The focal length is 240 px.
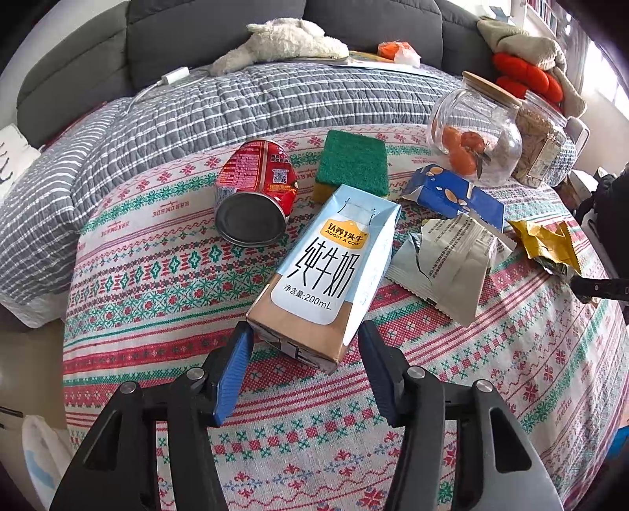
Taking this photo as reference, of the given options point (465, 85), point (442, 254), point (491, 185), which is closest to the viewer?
point (442, 254)

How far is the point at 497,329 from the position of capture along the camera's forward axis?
0.471 feet

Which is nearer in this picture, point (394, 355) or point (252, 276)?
point (394, 355)

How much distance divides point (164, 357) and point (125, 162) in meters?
0.271

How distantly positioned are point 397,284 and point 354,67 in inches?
14.58

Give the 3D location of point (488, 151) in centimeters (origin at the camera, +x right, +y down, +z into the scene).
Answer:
(28.0, -17.5, 26.7)

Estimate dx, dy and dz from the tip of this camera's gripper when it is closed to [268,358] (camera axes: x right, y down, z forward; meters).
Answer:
(-0.024, 0.023, 0.009)

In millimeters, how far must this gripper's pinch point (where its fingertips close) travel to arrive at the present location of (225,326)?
58

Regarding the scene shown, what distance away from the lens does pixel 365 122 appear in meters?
0.300

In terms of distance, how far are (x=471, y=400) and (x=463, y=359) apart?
0.306ft

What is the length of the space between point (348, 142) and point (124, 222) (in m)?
0.245

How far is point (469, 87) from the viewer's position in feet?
0.571

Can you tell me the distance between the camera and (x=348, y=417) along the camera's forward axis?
0.119 metres

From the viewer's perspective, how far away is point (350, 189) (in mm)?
156

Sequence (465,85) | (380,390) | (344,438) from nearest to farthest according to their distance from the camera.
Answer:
(380,390), (344,438), (465,85)

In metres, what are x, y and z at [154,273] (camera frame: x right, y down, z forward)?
(-0.126, 0.008, 0.168)

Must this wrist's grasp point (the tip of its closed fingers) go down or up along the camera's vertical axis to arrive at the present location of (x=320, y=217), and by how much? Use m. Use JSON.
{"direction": "up", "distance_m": 0.062}

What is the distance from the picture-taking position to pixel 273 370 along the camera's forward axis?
135 millimetres

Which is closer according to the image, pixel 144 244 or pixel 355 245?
pixel 355 245

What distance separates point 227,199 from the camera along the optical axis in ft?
0.497

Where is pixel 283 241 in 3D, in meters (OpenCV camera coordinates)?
(-0.019, -0.018, 0.188)

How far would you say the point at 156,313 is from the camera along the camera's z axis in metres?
0.151

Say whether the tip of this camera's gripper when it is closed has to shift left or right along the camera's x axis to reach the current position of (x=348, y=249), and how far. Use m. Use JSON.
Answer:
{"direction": "right", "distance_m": 0.021}

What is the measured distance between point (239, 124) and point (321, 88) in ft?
0.415

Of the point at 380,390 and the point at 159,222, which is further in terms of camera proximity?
the point at 159,222

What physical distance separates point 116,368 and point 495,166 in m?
0.475

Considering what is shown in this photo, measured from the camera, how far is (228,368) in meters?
0.081
